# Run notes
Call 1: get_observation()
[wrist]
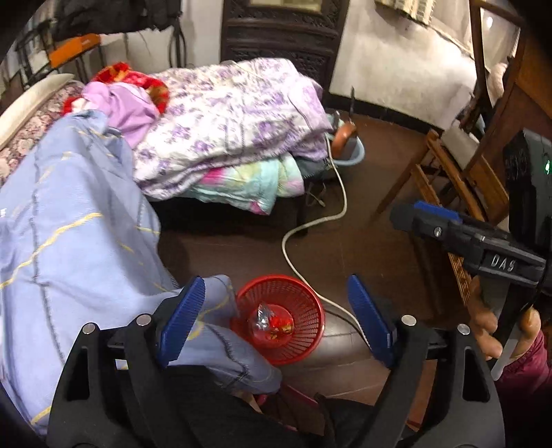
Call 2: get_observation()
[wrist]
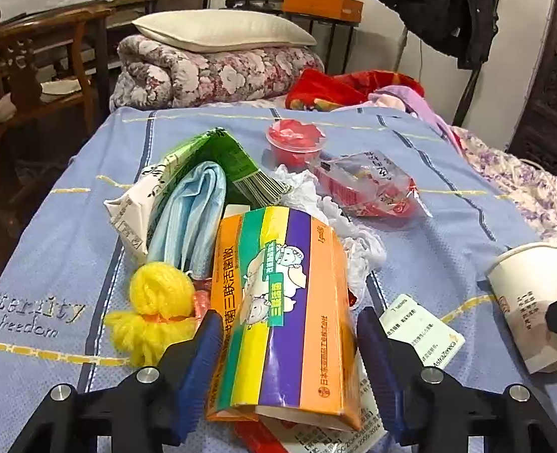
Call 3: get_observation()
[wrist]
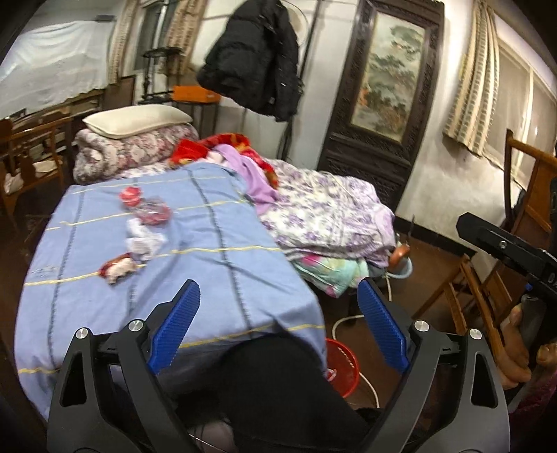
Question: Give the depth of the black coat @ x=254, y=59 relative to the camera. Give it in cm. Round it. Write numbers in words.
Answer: seventy-six centimetres

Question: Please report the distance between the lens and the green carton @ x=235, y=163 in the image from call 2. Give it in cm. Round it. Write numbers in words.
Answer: sixteen centimetres

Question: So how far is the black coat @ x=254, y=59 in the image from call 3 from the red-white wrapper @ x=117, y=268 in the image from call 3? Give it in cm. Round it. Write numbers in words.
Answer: ninety-seven centimetres

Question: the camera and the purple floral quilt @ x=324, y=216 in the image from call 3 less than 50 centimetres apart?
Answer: no

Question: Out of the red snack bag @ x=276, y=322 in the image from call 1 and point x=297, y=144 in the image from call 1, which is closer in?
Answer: point x=297, y=144 in the image from call 1

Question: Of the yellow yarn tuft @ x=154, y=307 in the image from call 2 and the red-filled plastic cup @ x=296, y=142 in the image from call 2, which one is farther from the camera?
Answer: the red-filled plastic cup

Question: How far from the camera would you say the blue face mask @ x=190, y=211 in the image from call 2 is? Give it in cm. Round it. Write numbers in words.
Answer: fifteen centimetres

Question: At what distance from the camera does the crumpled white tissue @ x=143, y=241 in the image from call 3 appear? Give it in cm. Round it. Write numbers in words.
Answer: twenty-eight centimetres

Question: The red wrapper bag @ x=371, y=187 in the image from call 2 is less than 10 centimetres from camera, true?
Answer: no

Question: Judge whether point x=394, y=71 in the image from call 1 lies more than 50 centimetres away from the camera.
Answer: yes

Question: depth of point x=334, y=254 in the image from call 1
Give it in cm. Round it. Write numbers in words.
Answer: seventy-three centimetres

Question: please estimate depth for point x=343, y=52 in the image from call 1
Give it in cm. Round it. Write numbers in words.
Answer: ninety-eight centimetres

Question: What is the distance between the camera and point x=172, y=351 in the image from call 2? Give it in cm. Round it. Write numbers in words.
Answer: nine centimetres

